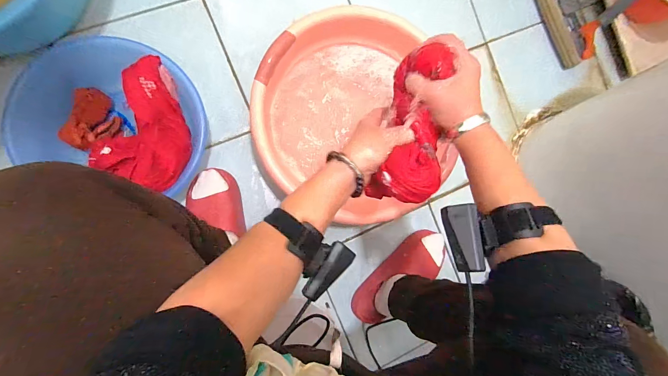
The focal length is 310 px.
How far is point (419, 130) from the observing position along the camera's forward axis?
0.363 m

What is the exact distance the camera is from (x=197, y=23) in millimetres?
636

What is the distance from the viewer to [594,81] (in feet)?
2.669

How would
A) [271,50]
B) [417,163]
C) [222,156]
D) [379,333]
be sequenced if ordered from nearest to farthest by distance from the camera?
[417,163], [271,50], [222,156], [379,333]

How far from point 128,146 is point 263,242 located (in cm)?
40.5

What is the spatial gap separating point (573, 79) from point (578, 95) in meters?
0.051

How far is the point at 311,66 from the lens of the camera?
59.9cm

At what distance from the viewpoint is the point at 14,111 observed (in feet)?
1.686

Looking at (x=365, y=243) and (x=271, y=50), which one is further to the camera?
(x=365, y=243)

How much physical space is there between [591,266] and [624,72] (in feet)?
2.673

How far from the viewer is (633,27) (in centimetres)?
78.9

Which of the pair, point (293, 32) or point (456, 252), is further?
point (293, 32)

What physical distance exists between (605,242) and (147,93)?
3.040 feet

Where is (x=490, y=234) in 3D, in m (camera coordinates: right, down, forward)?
(0.157, 0.046, 0.313)

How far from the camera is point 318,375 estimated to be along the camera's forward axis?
293mm

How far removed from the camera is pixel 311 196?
1.089 feet

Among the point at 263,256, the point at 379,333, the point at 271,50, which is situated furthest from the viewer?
the point at 379,333

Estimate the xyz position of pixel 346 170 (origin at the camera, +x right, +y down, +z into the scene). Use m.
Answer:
(0.013, -0.019, 0.341)

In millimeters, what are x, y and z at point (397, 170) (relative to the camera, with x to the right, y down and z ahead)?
(71, -20, 347)

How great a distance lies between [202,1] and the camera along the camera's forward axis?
0.638 metres

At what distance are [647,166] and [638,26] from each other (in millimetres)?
494

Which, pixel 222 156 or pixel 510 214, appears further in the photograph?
pixel 222 156
